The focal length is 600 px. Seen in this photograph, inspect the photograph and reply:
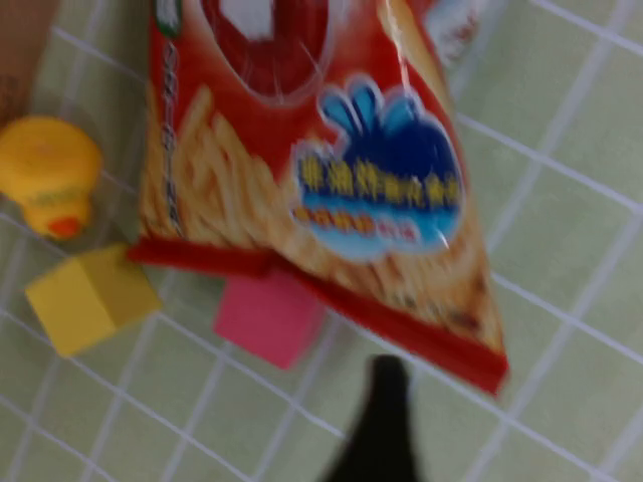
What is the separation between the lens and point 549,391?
0.785 ft

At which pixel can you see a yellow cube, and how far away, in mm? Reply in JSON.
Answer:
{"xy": [89, 298], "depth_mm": 255}

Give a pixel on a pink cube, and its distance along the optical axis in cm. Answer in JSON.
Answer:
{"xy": [265, 316], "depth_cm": 23.3}

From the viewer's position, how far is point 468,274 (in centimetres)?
16.8

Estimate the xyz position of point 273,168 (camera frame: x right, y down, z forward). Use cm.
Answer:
(-1.4, -2.5, 18.9)

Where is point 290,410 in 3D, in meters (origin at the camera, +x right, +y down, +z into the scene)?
(-0.012, 0.073, 0.276)

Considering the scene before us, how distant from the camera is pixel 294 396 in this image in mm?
274

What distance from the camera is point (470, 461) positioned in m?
0.253

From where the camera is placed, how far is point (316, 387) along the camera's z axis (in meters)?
0.270

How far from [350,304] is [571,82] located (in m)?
0.117

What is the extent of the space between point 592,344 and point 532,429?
41 mm

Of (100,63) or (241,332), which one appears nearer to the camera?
(241,332)

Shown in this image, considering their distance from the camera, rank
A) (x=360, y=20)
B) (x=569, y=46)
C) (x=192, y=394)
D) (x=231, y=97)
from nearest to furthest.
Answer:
1. (x=360, y=20)
2. (x=231, y=97)
3. (x=569, y=46)
4. (x=192, y=394)

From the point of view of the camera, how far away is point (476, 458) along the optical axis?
9.92 inches

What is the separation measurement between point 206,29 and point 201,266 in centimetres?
8.5

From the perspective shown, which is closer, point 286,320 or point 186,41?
point 186,41

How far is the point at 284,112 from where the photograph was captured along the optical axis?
0.594 feet

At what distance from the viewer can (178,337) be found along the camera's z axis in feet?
0.947

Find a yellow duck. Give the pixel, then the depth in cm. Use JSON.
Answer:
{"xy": [45, 171], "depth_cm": 25.5}

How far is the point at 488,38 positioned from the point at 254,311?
136 mm
